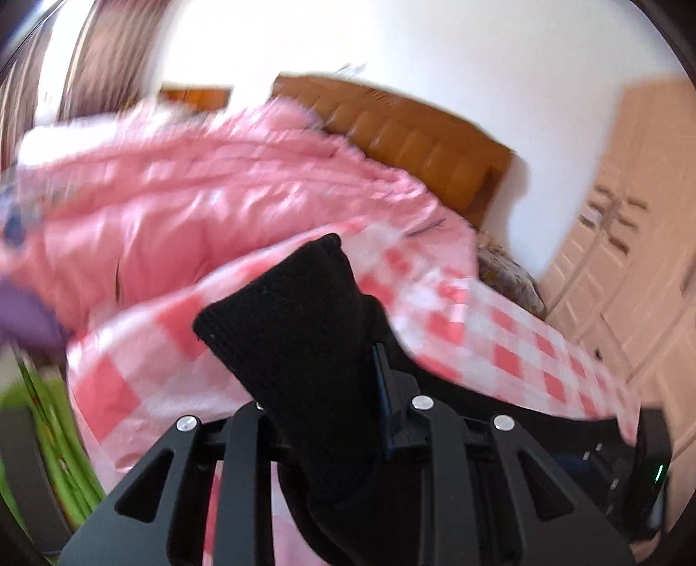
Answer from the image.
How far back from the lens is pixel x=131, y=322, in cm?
The depth is 18.2 centimetres.
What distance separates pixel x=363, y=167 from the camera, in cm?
122.7 centimetres from the camera.
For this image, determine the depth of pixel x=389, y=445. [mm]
Roughly 65 millimetres from the viewpoint.
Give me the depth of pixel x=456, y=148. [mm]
Estimated at 1347 millimetres.
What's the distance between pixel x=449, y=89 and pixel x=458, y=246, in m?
About 1.130 metres, straight-line.
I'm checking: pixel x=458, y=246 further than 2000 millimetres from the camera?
no
